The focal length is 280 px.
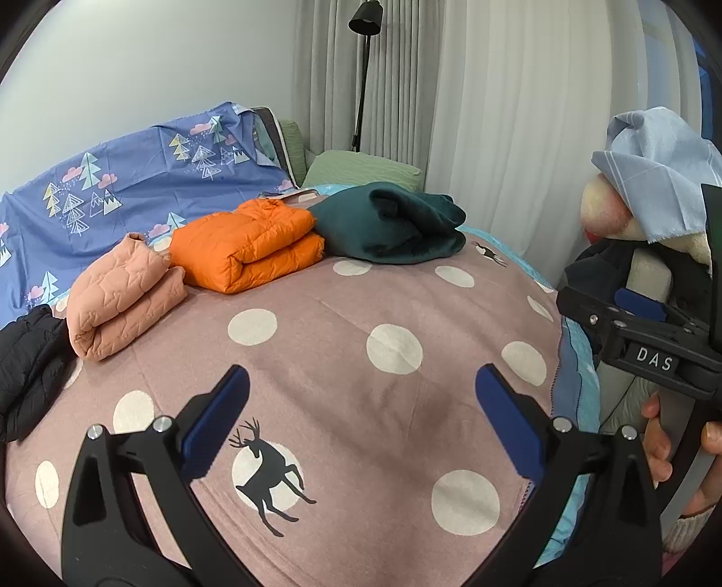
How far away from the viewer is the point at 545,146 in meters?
0.648

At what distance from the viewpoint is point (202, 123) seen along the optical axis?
2.808ft

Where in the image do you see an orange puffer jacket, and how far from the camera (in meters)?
[248, 244], 0.408 meters

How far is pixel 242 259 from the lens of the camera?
0.396 m

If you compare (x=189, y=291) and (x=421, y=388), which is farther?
(x=189, y=291)

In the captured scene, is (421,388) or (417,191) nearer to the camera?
(421,388)

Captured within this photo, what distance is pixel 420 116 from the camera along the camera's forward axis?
90.6 cm

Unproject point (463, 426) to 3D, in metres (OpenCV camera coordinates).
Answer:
(0.106, 0.142, 0.243)

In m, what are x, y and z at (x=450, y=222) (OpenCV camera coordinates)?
(0.160, -0.115, 0.461)

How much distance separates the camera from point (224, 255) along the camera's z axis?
0.380 metres

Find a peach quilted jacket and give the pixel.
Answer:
(122, 298)

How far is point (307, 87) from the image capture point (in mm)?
1197

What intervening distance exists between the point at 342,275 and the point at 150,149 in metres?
0.993

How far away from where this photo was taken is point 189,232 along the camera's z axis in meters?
0.488

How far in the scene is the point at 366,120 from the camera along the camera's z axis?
1.089 m

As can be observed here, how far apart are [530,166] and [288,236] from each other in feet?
2.629

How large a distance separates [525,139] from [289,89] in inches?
50.79

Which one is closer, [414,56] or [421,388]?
[421,388]

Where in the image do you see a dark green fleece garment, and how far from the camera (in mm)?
[393,228], 424 mm

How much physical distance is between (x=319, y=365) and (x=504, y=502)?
0.829 feet
